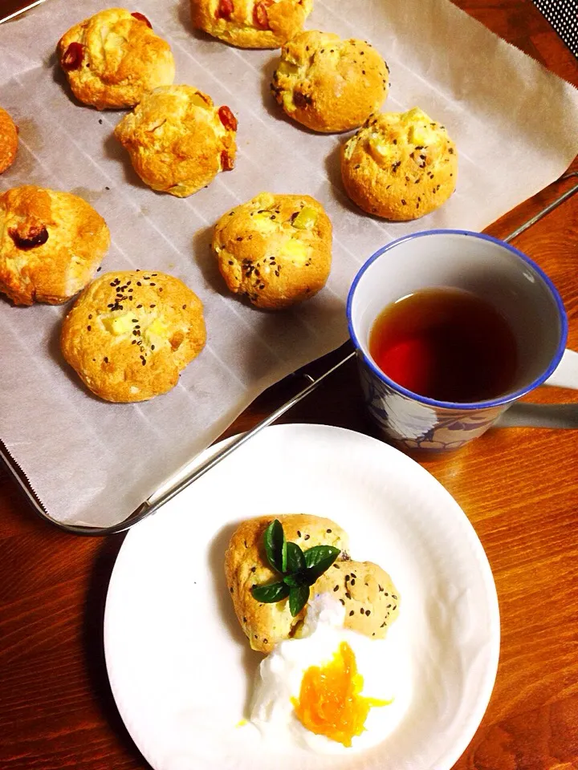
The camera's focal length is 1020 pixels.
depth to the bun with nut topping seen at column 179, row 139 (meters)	0.511
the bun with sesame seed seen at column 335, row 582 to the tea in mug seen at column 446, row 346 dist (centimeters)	11.1
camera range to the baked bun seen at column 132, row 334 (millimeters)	470
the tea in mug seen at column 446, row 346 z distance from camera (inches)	17.3
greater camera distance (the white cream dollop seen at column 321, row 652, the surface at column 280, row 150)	surface at column 280, row 150
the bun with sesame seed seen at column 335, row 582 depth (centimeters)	41.9
